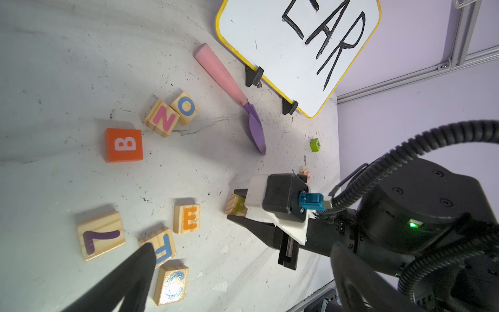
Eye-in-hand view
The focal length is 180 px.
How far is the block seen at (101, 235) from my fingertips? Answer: 13.9 centimeters.
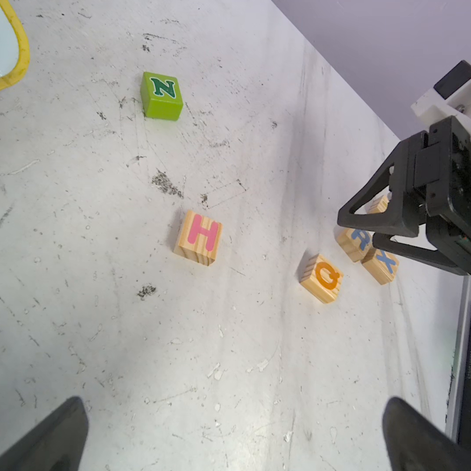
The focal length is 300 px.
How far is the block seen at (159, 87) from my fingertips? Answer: 23.9 centimeters.
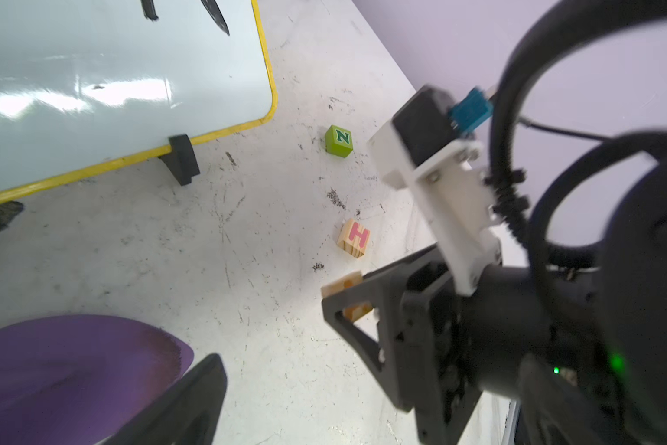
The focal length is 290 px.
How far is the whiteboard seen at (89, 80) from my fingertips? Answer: 24.0 centimeters.
